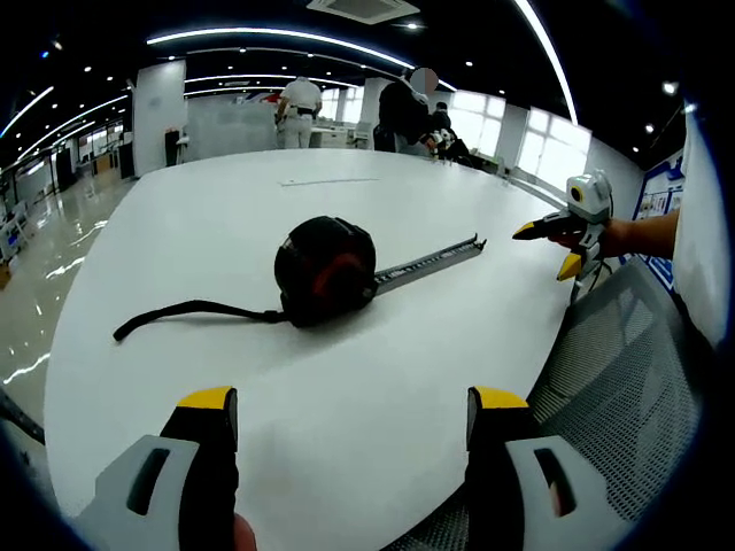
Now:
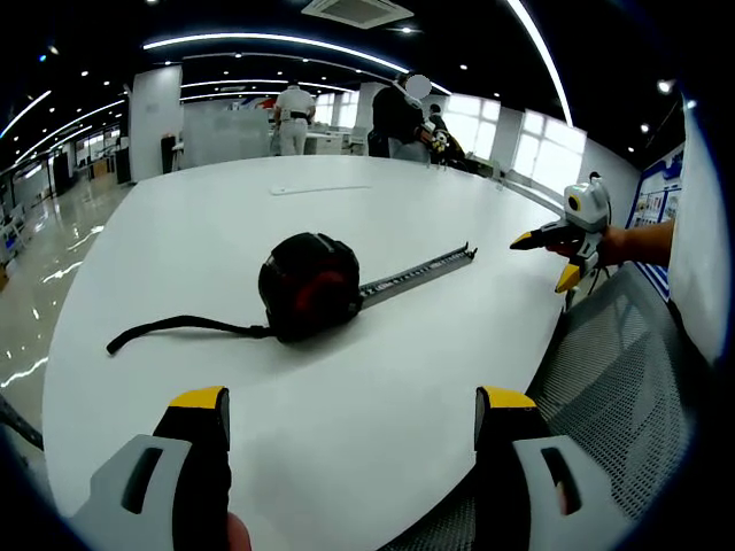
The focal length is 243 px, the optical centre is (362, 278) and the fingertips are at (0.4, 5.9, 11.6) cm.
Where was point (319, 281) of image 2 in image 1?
[337, 263]
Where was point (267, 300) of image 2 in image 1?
[282, 283]
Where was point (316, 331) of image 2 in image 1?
[331, 316]
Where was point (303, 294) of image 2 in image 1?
[321, 277]
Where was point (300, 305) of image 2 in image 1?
[317, 289]
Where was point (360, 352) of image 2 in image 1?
[374, 339]
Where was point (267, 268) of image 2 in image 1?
[284, 250]
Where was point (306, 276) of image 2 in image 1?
[324, 258]
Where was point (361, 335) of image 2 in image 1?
[375, 322]
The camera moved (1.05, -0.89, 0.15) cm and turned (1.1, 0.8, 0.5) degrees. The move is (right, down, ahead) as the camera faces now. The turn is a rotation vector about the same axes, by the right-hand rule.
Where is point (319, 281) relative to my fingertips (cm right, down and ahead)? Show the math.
Match in image 1: (337, 263)
Lens distortion: small
Corrected for the turn = (337, 263) rotated by (-1.1, -0.8, -0.5) degrees = (333, 268)
Shift in x = 333 - 319 = 14 px
Pixels from centre = 333 - 362 = -29 px
Depth = (focal length * move right - pixels from centre * move ahead) / shift = (243 * 1.05 - (-29) * 0.15) / 14 = (255.15 - (-4.35)) / 14 = 259.5 / 14 = 18.5 cm
Right of the camera = (x - centre x) * depth / focal length = (319 - 362) * 18.5 / 243 = -3.3 cm
Down from the camera = (y - centre y) * depth / focal length = (281 - 278) * 18.5 / 243 = 0.2 cm
Offset = (right, down, depth) - fingertips = (-3.3, 0.2, 18.5) - (0.4, 5.9, 11.6) = (-3.7, -5.7, 6.9) cm
Is that point where the fingertips would close? no
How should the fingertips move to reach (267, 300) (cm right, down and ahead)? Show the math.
Match in image 1: (282, 283)
Lens distortion: too large to triangulate
Estimated depth: about 17.7 cm
Right of the camera: about -7.4 cm
Down from the camera: about 1.6 cm
Offset = (right, down, depth) - fingertips = (-7.4, 1.6, 17.7) - (0.4, 5.9, 11.6) = (-7.8, -4.3, 6.1) cm
Is that point where the fingertips would close? no
